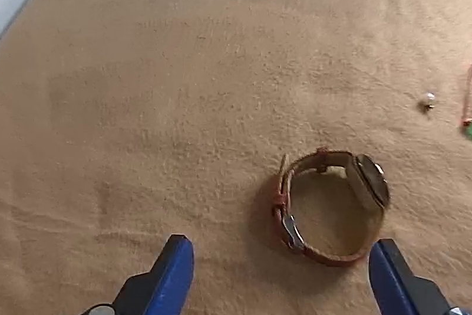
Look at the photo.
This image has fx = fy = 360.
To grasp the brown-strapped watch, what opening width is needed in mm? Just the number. 56
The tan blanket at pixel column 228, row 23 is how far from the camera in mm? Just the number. 244
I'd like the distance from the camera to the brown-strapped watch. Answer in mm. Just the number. 176
